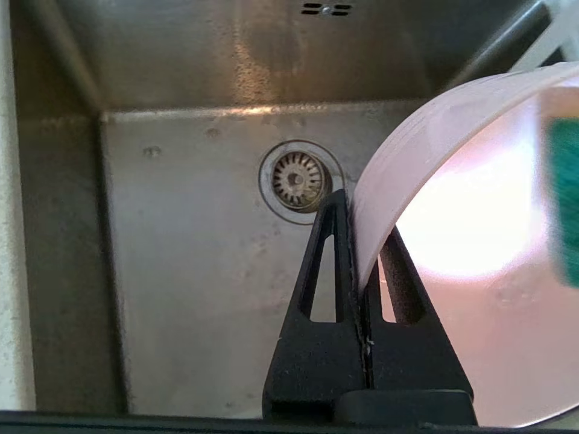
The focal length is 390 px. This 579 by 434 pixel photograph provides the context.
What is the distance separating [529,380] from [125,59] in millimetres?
441

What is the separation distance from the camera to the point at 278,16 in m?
0.398

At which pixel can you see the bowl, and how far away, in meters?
(497, 301), 0.184 meters

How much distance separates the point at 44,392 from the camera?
0.233 metres

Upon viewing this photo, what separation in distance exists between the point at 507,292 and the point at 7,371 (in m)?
0.266

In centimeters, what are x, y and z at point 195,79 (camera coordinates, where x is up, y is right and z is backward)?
(16.0, -10.9, -46.5)

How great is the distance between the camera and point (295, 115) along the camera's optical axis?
0.545 meters

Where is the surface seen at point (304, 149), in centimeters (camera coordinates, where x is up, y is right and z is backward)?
(9.3, 2.1, -53.8)

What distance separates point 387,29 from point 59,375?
44.6 centimetres

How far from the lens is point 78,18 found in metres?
0.357

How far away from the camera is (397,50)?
47.4 centimetres

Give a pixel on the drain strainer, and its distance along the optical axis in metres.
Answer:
[294,181], 0.525 metres

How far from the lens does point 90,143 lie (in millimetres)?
449

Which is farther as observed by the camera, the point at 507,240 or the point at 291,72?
the point at 291,72

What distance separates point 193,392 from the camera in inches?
17.12

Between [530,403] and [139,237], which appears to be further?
[139,237]

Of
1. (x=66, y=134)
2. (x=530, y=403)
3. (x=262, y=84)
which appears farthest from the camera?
(x=262, y=84)

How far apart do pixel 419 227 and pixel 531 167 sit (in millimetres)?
53

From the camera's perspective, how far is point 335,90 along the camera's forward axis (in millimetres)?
528
